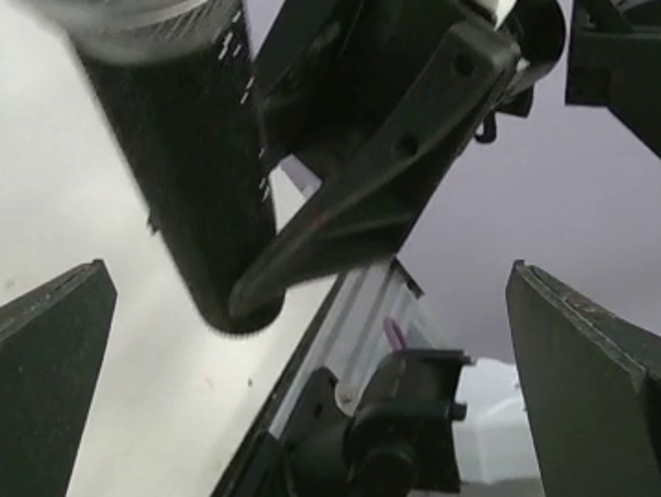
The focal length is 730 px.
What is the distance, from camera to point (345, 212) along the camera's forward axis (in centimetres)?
25.2

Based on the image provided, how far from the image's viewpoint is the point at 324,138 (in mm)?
298

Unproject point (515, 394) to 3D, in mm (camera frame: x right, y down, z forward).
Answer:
(111, 86, 439)

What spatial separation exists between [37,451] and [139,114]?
8.6 cm

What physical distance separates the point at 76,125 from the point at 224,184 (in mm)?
360

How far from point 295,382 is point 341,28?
0.374m

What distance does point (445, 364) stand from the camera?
47.7 centimetres

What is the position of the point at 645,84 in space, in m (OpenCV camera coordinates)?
(0.131, -0.068, 0.294)

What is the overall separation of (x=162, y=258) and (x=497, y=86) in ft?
1.156

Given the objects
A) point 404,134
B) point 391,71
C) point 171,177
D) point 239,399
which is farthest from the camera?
point 239,399

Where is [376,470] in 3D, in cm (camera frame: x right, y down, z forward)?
(2.8, 13.3, 44.8)

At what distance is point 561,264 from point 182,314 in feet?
1.296

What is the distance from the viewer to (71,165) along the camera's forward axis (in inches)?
19.81

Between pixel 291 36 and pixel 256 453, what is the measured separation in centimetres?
34.0

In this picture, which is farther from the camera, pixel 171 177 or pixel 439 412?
pixel 439 412

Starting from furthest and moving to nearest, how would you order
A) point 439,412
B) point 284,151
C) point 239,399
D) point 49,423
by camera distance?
1. point 239,399
2. point 439,412
3. point 284,151
4. point 49,423

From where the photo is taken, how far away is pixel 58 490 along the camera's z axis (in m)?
0.127

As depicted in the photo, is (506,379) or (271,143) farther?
(506,379)

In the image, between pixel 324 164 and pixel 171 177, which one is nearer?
pixel 171 177

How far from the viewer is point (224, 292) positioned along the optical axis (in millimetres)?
250

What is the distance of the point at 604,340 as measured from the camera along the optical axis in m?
0.102

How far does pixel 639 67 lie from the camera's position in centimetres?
29.0

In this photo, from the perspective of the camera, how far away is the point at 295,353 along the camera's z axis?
1.974ft
